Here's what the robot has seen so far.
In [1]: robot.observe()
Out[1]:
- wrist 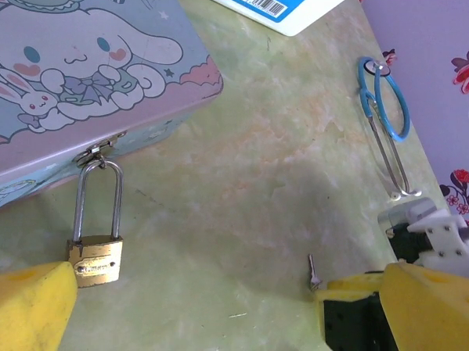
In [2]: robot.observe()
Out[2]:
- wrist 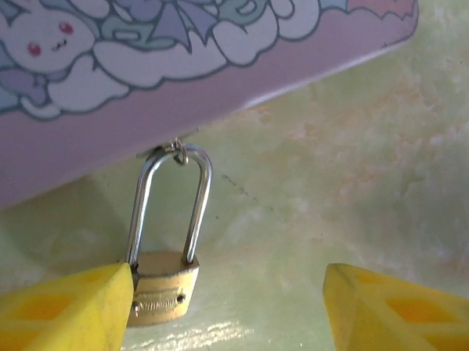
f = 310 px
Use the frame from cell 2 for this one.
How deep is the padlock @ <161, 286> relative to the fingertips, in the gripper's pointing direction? 0.005 m
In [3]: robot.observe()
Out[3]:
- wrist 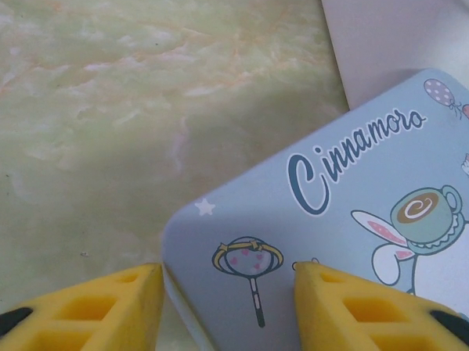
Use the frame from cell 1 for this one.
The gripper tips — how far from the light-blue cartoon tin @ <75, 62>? 0.116 m
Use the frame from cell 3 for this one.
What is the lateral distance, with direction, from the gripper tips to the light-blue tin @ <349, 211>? 0.043 m right
